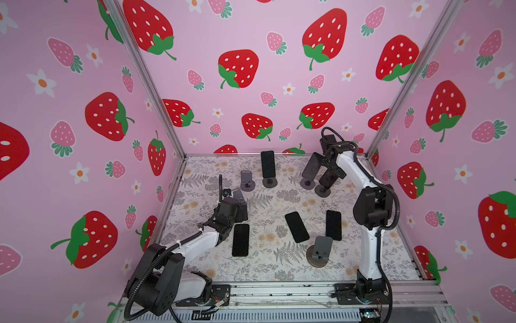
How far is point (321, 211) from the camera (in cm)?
98.8
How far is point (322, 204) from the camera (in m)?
1.014
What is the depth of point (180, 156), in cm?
124.0
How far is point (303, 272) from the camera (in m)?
0.811
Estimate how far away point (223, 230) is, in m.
0.655
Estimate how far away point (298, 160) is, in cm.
121.5
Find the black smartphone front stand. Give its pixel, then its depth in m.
(299, 233), 0.907 m
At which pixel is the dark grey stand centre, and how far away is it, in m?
(269, 182), 1.100 m
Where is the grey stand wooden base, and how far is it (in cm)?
(318, 255), 79.4 cm
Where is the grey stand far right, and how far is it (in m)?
(320, 190), 1.070 m
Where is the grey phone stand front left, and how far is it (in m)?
(237, 194), 0.951 m
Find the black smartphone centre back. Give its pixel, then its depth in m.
(268, 159), 1.016 m
